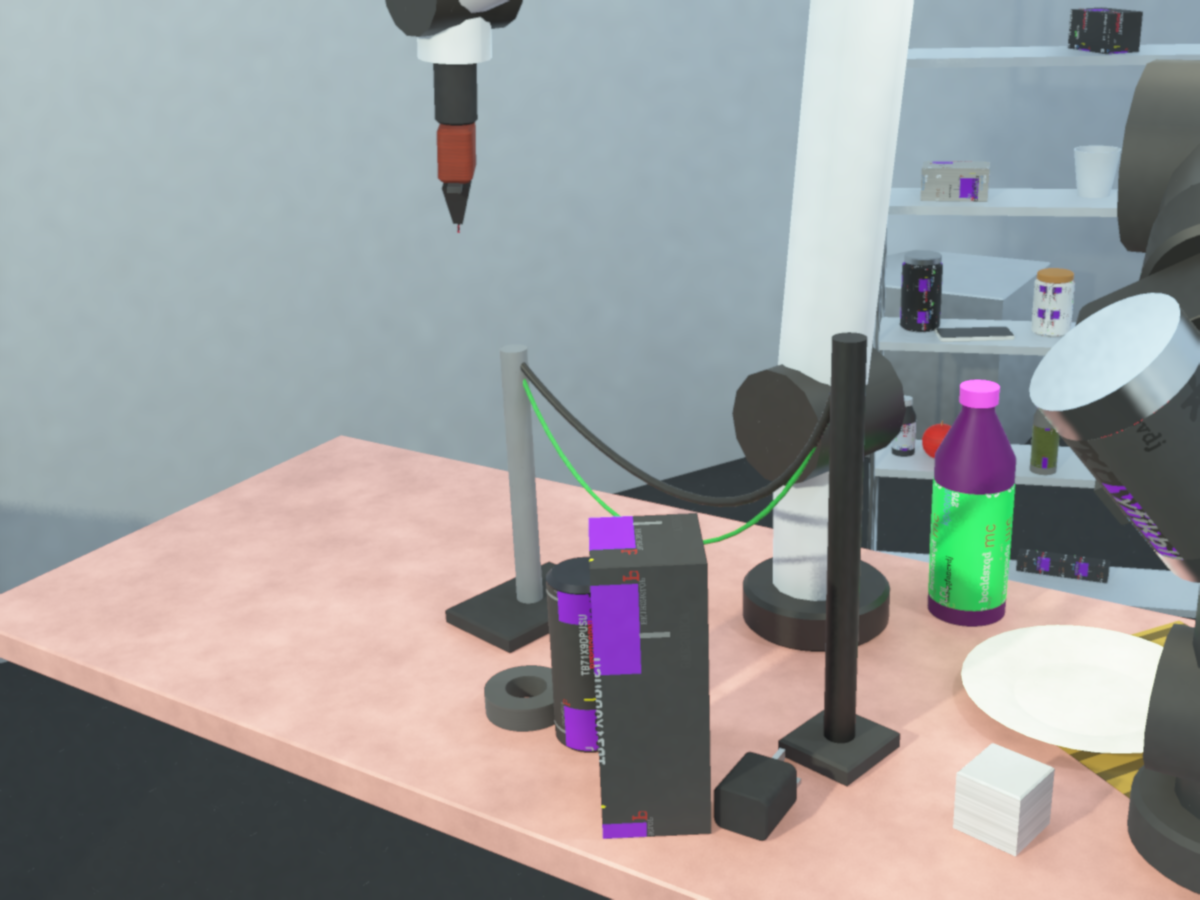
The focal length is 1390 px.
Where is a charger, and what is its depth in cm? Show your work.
Location: (756, 795)
Opposite edges: (728, 829), (784, 757)
Span in the image = sqrt((784 - 728)^2 + (829 - 757)^2) = 91 px
Physical span: about 6.1 cm
Distance = focal length * physical span / span in the image = 1390 * 6.1 / 91 = 93.2 cm
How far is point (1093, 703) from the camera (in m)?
1.020
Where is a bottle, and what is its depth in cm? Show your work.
Location: (972, 513)
Opposite edges: (963, 625), (981, 380)
Span in the image = sqrt((981 - 963)^2 + (625 - 380)^2) = 246 px
Physical span: about 20.4 cm
Distance = focal length * physical span / span in the image = 1390 * 20.4 / 246 = 115.3 cm
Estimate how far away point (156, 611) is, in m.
1.228
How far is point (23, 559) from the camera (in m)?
2.837
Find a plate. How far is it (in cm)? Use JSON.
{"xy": [1066, 685], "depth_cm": 104.4}
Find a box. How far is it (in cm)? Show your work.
Location: (651, 674)
Opposite edges: (646, 515), (660, 836)
Span in the image = sqrt((660 - 646)^2 + (836 - 515)^2) = 321 px
Physical span: about 20.9 cm
Distance = focal length * physical span / span in the image = 1390 * 20.9 / 321 = 90.5 cm
